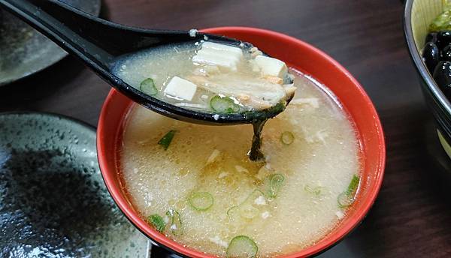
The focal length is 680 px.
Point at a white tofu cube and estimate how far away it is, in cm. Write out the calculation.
Location: (219, 55)
Opposite edges: (193, 56), (242, 58)
Size in pixels = √((242 - 193)² + (58 - 56)²) = 49 px
Real size ≈ 2.0 cm
Depth = focal length × real size / size in pixels = 680 × 2.0 / 49 = 27.8 cm
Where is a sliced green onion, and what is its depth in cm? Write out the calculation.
Location: (349, 193)
Opposite edges: (340, 207), (358, 176)
Size in pixels = √((358 - 340)² + (207 - 176)²) = 36 px
Real size ≈ 1.4 cm
Depth = focal length × real size / size in pixels = 680 × 1.4 / 36 = 26.4 cm
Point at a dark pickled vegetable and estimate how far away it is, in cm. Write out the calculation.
Location: (431, 55)
Opposite edges: (430, 42), (431, 73)
Size in pixels = √((431 - 430)² + (73 - 42)²) = 31 px
Real size ≈ 1.3 cm
Depth = focal length × real size / size in pixels = 680 × 1.3 / 31 = 28.5 cm
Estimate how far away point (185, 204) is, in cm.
25.9
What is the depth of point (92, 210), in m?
0.28
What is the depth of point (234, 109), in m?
0.26
